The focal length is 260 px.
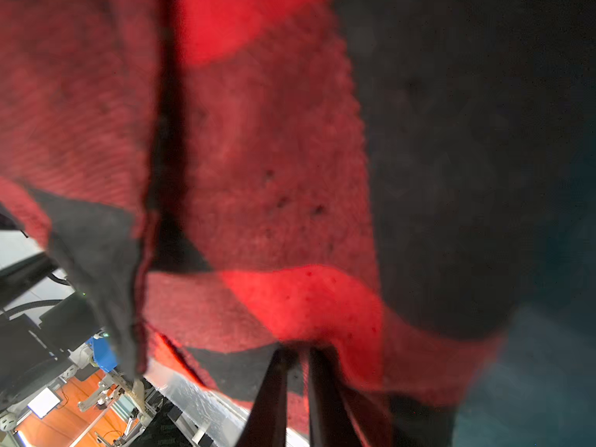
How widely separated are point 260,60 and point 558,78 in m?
0.05

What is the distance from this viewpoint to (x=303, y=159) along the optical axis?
0.05 metres

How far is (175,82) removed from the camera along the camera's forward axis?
0.153 feet

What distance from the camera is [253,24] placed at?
4.1cm

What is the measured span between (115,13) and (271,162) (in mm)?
34

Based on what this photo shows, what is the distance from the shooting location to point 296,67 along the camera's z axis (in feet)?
0.14

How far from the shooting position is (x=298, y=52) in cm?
4.3

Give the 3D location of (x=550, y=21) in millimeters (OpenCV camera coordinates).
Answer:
(37, -28, 38)

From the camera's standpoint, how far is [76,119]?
0.163 feet

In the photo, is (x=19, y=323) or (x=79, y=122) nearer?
(x=79, y=122)

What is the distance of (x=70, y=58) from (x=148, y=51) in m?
0.01

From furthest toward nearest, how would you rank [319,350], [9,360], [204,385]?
[9,360] → [204,385] → [319,350]

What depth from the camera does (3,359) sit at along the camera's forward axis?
0.942ft

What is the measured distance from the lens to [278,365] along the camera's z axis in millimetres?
79

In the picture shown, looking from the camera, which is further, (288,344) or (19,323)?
(19,323)

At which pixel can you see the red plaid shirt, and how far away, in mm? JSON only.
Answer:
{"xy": [255, 171], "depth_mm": 52}

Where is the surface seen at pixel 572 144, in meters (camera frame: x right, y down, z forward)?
(0.044, -0.012, 0.043)
